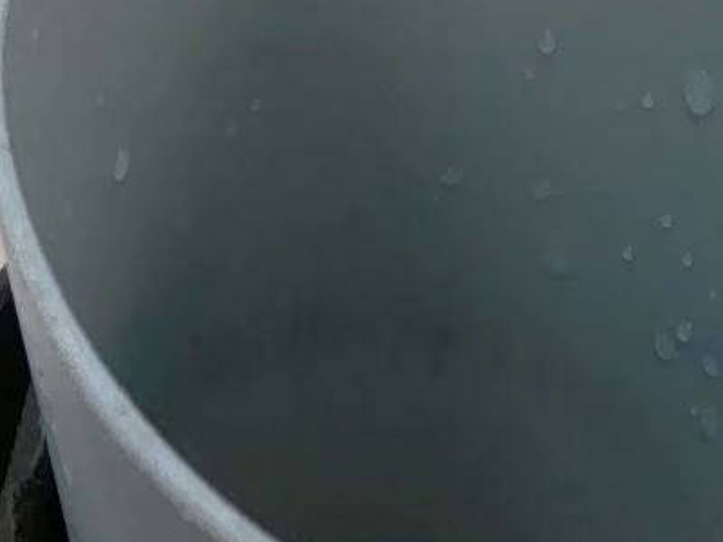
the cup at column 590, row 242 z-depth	13.0 centimetres
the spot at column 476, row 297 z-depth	14.2 centimetres
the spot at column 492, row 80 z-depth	12.4 centimetres
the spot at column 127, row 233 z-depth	11.1 centimetres
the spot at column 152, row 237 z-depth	11.8 centimetres
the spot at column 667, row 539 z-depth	13.6 centimetres
